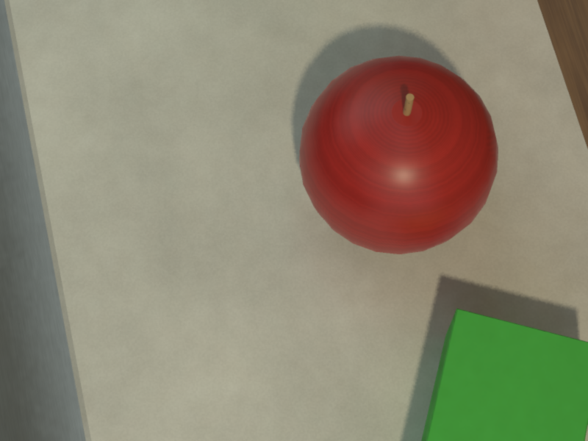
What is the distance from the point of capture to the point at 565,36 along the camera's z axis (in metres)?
0.478

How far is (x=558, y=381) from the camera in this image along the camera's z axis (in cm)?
41.2

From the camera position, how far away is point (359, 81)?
42.2 cm

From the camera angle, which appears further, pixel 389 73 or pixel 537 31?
pixel 537 31

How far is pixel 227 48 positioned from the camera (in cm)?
49.2

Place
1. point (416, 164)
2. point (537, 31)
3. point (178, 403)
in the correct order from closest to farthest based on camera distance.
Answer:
point (416, 164)
point (178, 403)
point (537, 31)

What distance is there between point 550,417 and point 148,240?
0.153 metres

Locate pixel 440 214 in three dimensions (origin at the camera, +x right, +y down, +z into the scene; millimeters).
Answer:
(47, -2, 417)

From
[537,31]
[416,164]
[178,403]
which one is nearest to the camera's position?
[416,164]

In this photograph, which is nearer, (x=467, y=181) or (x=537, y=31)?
(x=467, y=181)

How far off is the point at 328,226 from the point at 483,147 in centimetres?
7.1

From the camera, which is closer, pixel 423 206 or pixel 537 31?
pixel 423 206

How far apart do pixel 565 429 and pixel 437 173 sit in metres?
0.090

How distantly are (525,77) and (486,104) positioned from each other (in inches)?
0.75

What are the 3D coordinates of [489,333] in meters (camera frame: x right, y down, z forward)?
(0.063, 0.036, 0.418)

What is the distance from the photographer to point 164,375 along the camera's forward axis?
1.448ft

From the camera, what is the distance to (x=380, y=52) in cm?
49.2

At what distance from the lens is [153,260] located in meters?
0.458

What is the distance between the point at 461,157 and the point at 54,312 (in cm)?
105.2

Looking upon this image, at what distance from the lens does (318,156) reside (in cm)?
42.2

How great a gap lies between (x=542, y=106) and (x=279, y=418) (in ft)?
0.506

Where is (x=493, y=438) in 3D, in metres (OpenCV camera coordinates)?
(0.062, 0.068, 0.405)

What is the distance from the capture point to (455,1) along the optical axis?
1.646ft
